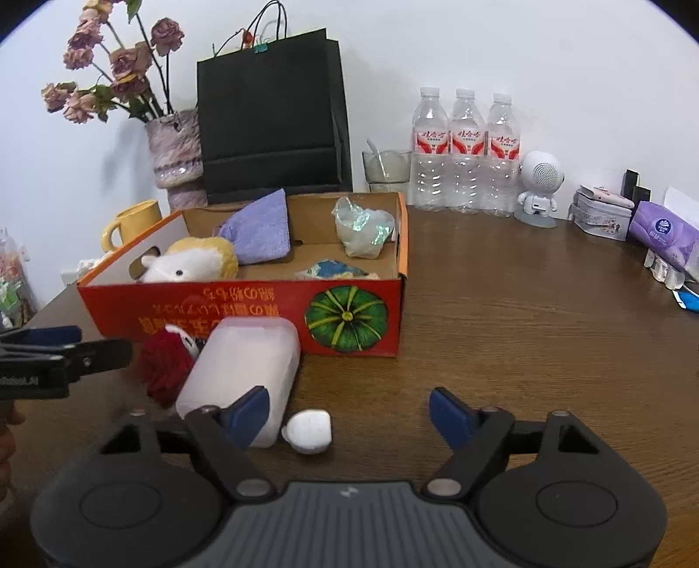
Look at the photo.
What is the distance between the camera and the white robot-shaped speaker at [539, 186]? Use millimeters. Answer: 461 millimeters
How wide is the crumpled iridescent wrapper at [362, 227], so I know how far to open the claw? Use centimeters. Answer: 6.6 centimeters
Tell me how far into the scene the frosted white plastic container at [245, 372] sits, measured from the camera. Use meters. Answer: 0.193 meters
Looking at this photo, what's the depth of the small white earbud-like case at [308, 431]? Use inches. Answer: 7.3 inches
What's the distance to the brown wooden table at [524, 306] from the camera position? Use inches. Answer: 11.7 inches
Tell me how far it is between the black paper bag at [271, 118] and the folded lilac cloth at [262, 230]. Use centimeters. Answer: 21.9 centimeters
